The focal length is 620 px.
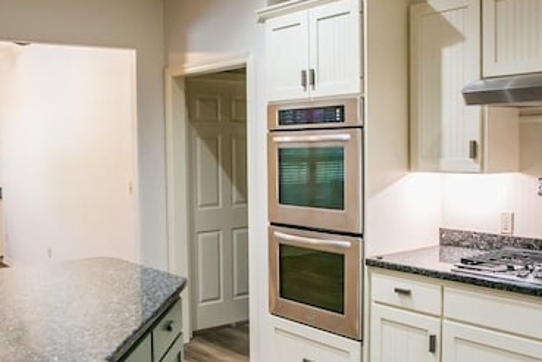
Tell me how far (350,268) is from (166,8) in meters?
2.52

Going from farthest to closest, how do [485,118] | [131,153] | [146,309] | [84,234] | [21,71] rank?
[21,71], [84,234], [131,153], [485,118], [146,309]

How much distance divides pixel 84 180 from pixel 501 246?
3.78 metres

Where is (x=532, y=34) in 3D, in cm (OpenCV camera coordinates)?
(110, -62, 272)

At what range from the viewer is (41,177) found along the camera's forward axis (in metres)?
6.55

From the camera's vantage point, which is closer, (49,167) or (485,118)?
(485,118)

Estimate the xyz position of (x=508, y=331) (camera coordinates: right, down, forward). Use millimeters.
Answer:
(958, 609, 2584)

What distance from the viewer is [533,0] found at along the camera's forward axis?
271cm

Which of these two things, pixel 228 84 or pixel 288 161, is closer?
pixel 288 161

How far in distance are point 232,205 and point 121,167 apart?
97 centimetres

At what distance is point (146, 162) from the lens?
4536 mm

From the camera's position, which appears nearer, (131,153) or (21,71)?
(131,153)

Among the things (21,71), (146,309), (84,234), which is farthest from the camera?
(21,71)

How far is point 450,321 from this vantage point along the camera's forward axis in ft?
9.11

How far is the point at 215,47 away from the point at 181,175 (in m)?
1.03

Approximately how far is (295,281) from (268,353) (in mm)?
585

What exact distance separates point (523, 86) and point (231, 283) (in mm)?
3108

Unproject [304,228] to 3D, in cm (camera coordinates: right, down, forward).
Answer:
(18, 26, 337)

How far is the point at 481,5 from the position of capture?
9.48 ft

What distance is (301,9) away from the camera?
130 inches

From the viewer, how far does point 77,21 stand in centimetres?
422

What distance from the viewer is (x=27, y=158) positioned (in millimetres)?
6889

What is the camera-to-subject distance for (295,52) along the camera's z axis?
3352mm
